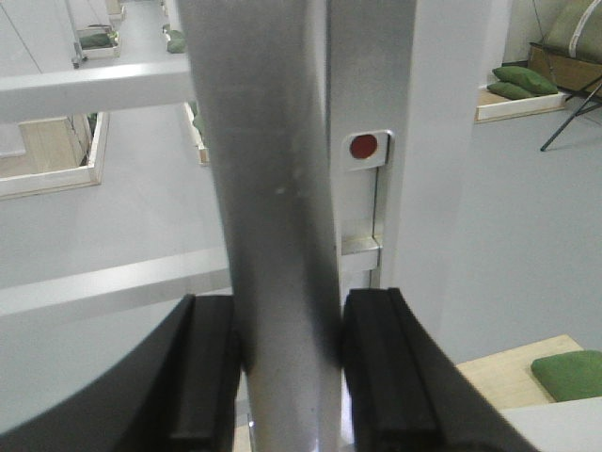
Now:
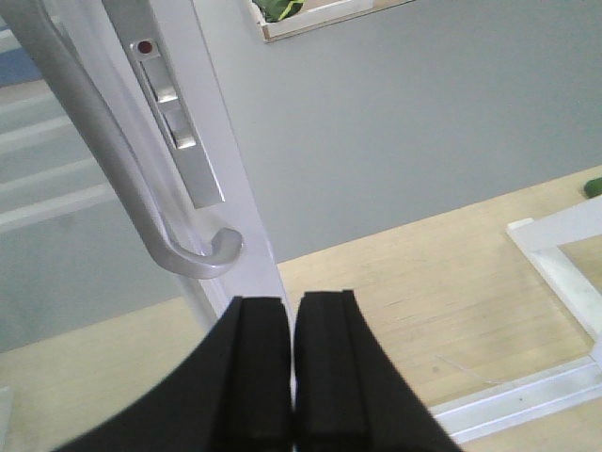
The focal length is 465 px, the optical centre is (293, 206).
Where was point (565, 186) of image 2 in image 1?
[511, 367]
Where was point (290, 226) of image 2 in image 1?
hidden
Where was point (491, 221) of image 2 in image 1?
hidden
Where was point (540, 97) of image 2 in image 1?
[477, 257]
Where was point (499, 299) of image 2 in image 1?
out of view
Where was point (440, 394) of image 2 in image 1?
out of view
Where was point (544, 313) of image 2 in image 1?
out of view
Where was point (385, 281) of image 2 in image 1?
out of view
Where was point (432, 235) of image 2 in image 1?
hidden
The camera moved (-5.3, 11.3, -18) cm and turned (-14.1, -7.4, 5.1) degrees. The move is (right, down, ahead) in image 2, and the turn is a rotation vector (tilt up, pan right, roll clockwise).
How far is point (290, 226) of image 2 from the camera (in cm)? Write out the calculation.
Same point in image 1: hidden, so can't triangulate
Depth ≈ 147.9 cm
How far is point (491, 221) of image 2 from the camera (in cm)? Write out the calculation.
Same point in image 1: hidden, so can't triangulate
Depth ≈ 129.7 cm
